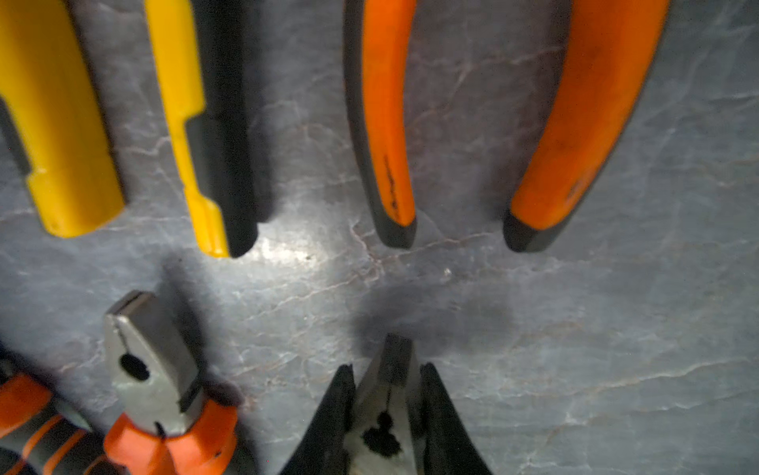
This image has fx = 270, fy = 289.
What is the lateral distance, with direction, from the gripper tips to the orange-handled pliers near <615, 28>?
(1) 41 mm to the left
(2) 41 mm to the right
(2) 41 mm to the right
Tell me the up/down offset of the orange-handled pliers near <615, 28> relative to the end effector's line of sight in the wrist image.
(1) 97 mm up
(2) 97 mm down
(1) 97 mm up
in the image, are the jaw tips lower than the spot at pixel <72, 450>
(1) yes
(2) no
(2) no
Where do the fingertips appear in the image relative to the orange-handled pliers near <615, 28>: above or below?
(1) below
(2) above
(1) below
